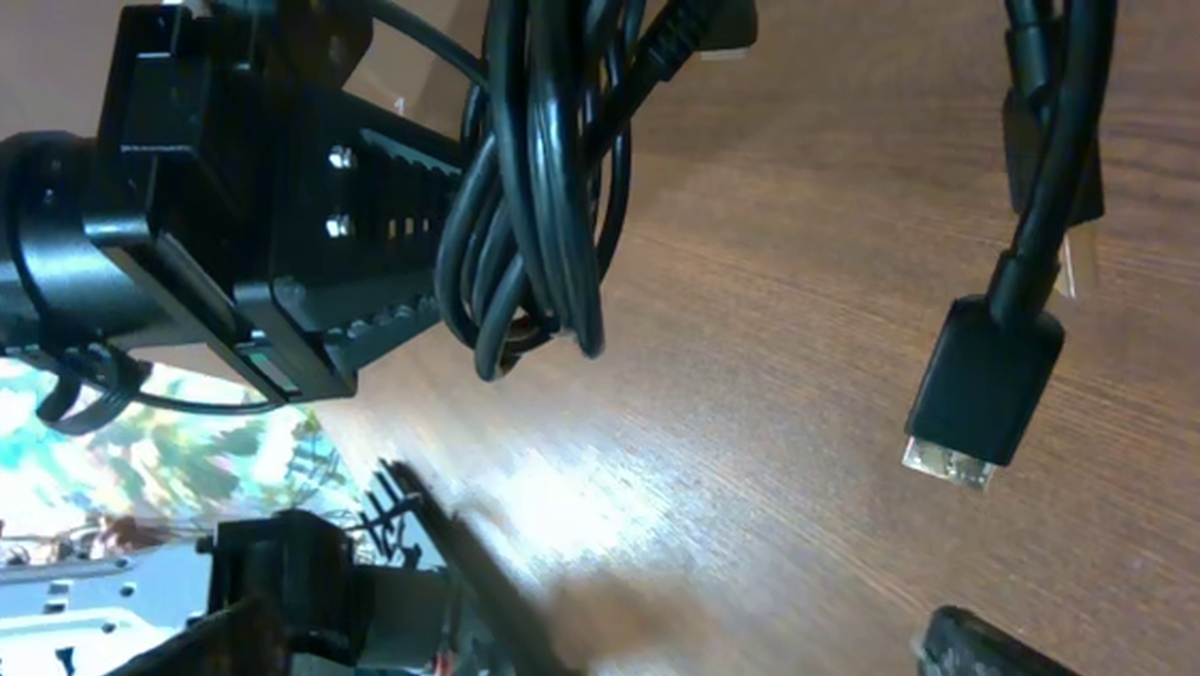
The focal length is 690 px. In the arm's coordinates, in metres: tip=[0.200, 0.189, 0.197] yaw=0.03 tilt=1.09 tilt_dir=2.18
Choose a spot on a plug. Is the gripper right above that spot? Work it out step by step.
Plug: at (983, 395)
Spot straight below the gripper: (1068, 663)
Error right in the picture: about 0.045 m (measured in the arm's xy plane; from this camera angle, the point appears left of the landing spot)
Error up in the picture: about 0.031 m
Picture right, in the arm's axes = (cos(yaw), sin(yaw)) = (cos(0.03), sin(0.03)) = (1.000, 0.030)
Picture up, in the arm's axes = (-sin(yaw), cos(yaw)) = (-0.030, 1.000)
Move = error right * picture right + error up * picture up = 0.045 * (1.000, 0.030) + 0.031 * (-0.030, 1.000) = (0.044, 0.032) m
New position = tip + move = (0.200, 0.189) + (0.044, 0.032) = (0.244, 0.221) m
Length of the move = sqrt(0.044^2 + 0.032^2) = 0.054 m
Lined up (within 0.02 m)? 0.054 >= 0.02, so no
